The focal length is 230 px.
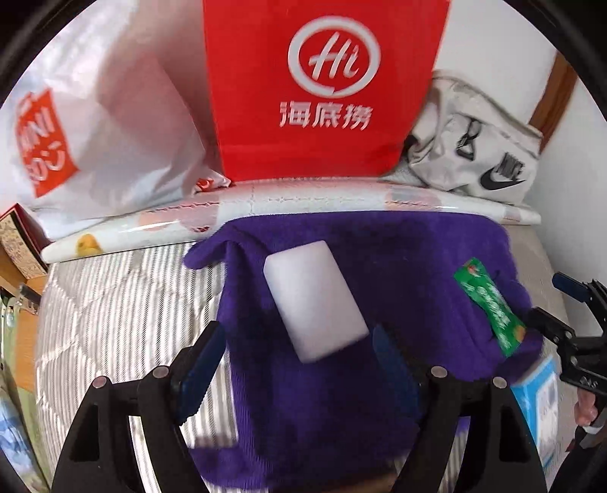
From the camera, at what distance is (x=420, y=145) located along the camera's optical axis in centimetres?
26.0

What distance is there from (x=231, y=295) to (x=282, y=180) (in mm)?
162

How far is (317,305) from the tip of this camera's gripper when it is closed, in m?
0.032

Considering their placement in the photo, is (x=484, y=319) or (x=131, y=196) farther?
(x=484, y=319)

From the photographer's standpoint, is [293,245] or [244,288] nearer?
[244,288]

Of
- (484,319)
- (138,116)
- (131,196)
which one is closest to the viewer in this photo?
(138,116)

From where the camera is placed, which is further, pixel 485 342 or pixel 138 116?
pixel 485 342

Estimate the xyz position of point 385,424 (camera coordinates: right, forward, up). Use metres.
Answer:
(0.068, 0.143, -0.127)

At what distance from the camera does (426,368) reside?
7.3cm

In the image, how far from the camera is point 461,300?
20.6 centimetres

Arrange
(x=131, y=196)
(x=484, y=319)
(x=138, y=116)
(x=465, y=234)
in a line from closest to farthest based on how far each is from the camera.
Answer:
(x=138, y=116) → (x=131, y=196) → (x=484, y=319) → (x=465, y=234)

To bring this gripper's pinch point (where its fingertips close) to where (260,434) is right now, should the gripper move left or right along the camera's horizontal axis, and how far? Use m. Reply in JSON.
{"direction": "left", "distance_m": 0.025}

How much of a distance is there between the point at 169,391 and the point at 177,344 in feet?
0.413

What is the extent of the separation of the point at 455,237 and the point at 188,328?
0.299 metres

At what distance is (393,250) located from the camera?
22.8 centimetres

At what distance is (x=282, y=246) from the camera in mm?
201

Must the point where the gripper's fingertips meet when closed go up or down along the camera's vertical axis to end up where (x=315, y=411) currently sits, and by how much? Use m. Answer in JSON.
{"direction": "down", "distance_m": 0.076}

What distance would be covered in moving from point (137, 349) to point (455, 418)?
0.227m

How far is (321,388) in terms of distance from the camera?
161 millimetres

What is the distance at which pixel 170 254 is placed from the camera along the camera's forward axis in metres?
0.211

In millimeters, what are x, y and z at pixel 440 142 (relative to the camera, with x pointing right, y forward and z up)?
(191, 244, 165)

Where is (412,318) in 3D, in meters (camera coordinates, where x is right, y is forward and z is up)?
(0.105, 0.196, -0.051)

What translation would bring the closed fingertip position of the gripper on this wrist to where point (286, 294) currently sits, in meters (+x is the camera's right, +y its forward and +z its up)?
(-0.009, 0.029, 0.013)

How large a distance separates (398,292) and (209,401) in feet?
0.639

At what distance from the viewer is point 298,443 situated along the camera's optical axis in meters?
0.127

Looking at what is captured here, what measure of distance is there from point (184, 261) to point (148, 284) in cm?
5.1

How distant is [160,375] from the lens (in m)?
0.067
